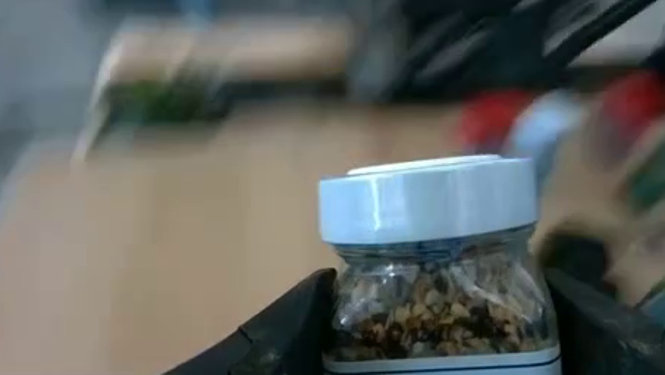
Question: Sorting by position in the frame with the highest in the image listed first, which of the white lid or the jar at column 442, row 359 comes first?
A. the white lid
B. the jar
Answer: A

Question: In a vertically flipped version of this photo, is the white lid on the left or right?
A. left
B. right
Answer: B

